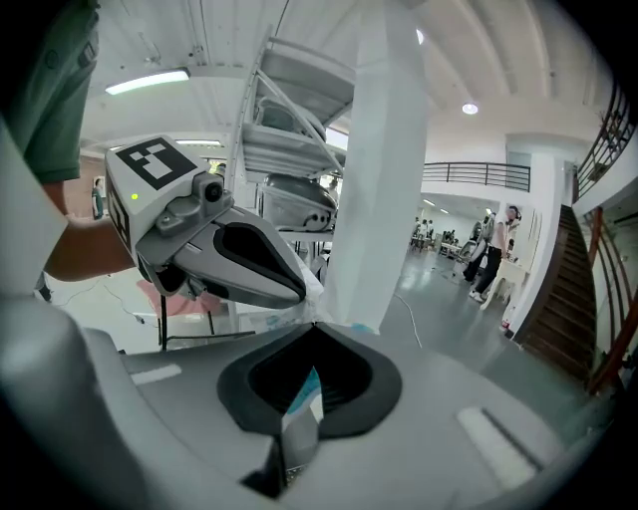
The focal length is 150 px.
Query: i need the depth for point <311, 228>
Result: approximately 30 in
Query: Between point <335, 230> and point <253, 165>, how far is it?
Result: approximately 41 in
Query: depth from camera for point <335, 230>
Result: approximately 26 in
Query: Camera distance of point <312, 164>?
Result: approximately 39 in
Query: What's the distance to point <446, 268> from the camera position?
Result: approximately 136 in
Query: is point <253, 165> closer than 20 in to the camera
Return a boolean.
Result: false
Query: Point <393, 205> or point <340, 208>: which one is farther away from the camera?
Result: point <340, 208>
